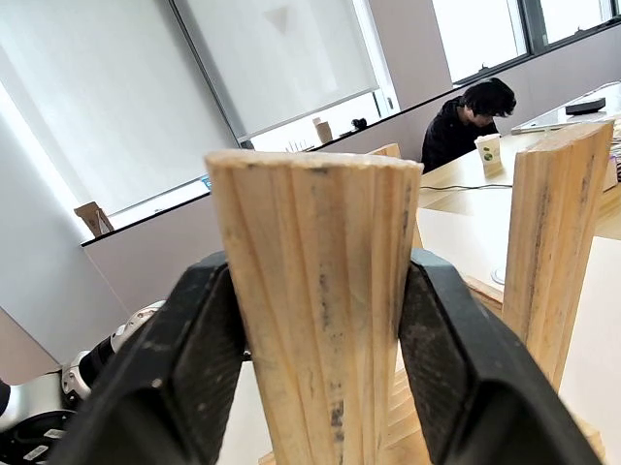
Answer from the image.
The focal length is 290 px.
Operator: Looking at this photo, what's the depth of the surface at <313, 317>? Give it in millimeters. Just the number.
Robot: 70
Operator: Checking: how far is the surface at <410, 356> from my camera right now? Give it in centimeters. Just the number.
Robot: 7.4
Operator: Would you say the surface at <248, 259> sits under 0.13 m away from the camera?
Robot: Yes.
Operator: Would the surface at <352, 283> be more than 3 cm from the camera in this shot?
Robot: Yes.
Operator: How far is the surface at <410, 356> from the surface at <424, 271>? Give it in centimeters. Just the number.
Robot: 2.2
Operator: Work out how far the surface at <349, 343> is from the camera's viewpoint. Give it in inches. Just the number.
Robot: 2.9
